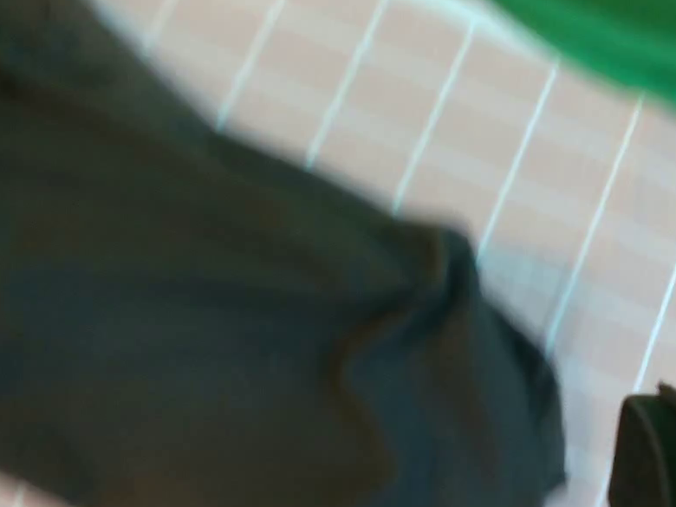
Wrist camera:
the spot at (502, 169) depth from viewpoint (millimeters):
378
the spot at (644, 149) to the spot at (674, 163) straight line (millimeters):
16
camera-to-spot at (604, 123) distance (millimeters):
384
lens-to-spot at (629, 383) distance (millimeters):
361
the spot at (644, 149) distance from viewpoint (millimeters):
382
